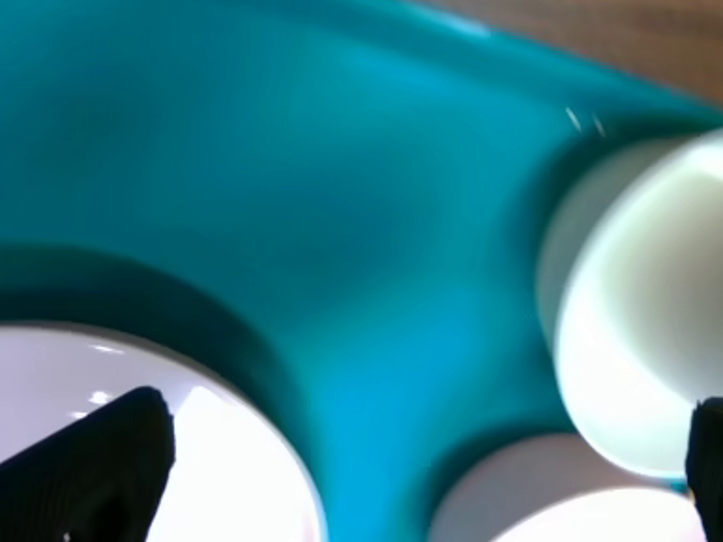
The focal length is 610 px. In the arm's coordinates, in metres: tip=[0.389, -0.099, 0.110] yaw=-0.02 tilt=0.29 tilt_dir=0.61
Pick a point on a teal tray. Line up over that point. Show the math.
Teal tray: at (171, 130)
Where the gripper would land: (348, 211)
Error right in the image: about -0.053 m
Error up in the image: about 0.029 m
Image right, in the arm's axes = (cos(yaw), sin(yaw)) = (cos(-0.02), sin(-0.02)) = (1.000, -0.020)
Image up, in the arm's axes = (-sin(yaw), cos(yaw)) = (0.020, 1.000)
Move = error right * image right + error up * image up = -0.053 * (1.000, -0.020) + 0.029 * (0.020, 1.000) = (-0.052, 0.030) m
Target = tip + move = (0.389, -0.099) + (-0.052, 0.030) = (0.337, -0.069) m
Distance to move = sqrt((-0.052)^2 + 0.030^2) = 0.060 m
Already lined up (within 0.02 m)? 0.060 >= 0.02, so no
